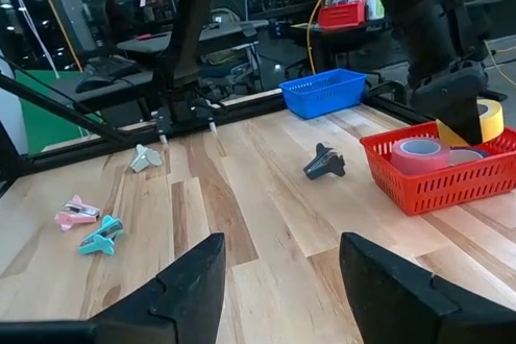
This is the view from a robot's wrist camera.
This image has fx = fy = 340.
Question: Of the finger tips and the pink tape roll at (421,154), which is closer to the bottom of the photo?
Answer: the finger tips

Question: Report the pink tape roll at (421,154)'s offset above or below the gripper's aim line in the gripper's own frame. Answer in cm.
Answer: down by 3.8

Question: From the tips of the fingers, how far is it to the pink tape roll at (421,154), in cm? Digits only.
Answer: 31.2

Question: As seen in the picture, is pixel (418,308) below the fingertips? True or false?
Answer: true

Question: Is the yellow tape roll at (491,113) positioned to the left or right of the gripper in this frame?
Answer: right

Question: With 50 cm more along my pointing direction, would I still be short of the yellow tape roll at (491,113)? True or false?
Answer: false

